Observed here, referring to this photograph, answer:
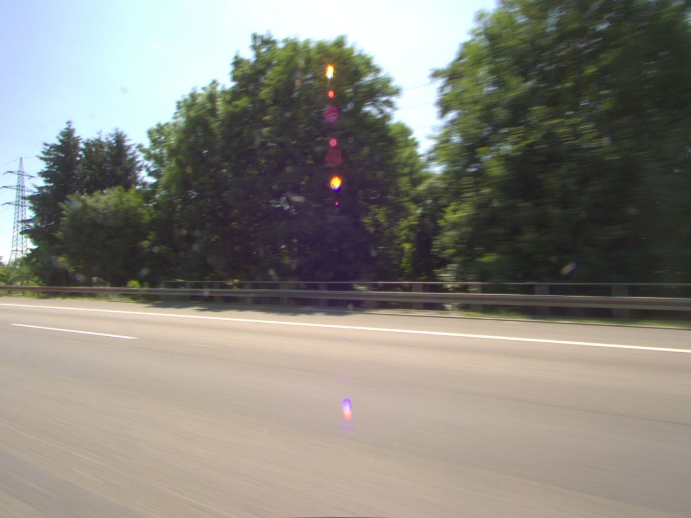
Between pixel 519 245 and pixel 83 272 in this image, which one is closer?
pixel 519 245

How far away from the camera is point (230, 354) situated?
7904 mm

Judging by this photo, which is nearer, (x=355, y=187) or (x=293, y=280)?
(x=293, y=280)

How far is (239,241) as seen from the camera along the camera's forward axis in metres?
26.8

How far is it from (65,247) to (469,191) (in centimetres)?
2805

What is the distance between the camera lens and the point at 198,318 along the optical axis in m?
14.4

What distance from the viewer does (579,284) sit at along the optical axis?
15.2m

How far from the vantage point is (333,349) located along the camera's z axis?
8.46 metres

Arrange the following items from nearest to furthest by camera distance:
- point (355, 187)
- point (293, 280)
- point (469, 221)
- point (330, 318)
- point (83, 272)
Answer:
point (330, 318) < point (469, 221) < point (293, 280) < point (355, 187) < point (83, 272)

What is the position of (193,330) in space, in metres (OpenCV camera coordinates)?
(-4.13, 1.86, 11.39)

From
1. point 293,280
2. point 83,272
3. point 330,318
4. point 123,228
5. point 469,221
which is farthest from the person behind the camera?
point 83,272

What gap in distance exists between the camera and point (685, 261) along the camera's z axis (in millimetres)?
13561

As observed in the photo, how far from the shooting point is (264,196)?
83.2 ft

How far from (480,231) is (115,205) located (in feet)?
79.2

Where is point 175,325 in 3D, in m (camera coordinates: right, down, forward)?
(-5.08, 1.92, 12.53)

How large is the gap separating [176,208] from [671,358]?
93.5ft

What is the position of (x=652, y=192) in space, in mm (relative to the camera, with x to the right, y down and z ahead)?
(9792, -2040, 13789)

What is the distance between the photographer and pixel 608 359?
24.2ft

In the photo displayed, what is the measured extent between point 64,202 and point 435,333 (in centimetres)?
3750

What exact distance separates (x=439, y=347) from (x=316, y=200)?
16.1 metres

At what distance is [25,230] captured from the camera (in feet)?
116

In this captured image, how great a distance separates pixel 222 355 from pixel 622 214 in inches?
532

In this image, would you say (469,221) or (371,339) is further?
(469,221)
